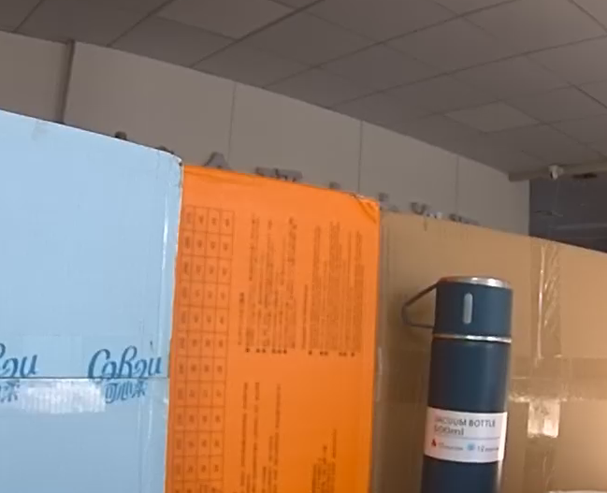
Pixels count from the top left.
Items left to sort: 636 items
Operator: Which has more distance from the camera: the cardboard box @ <585, 363> or the orange box @ <271, 363>? Answer in a sentence.
Robot: I'd go with the cardboard box.
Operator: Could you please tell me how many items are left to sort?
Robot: There are 636 items left to sort.
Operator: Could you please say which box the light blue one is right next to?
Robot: The light blue box is right next to the orange box.
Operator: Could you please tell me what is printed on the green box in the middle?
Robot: The box in the middle is orange rather than green, and it has dark text and a grid printed on it.
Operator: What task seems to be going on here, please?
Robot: Possibly handling boxed goods; it's unclear
